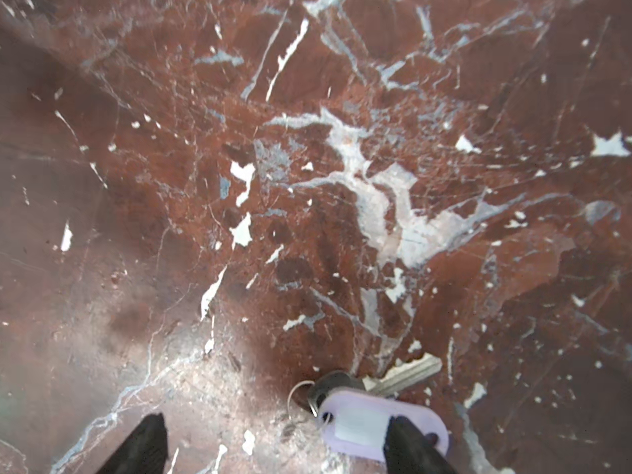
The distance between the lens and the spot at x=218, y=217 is 14.2 centimetres.
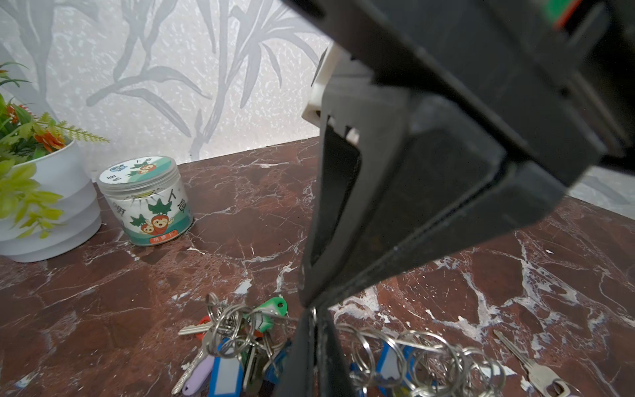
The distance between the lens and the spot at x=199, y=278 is 25.8 centimetres.
